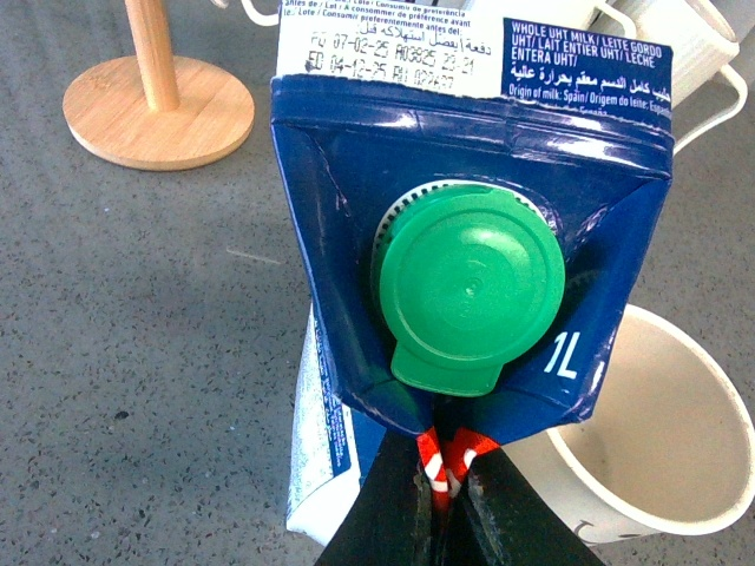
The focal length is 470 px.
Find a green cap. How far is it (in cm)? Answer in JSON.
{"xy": [471, 289], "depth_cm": 7.7}
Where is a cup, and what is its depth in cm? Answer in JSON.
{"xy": [662, 438], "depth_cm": 22.0}
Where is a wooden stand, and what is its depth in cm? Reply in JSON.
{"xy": [158, 106], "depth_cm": 33.5}
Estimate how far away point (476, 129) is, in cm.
7.9
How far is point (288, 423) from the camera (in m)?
0.236
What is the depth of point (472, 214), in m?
0.075
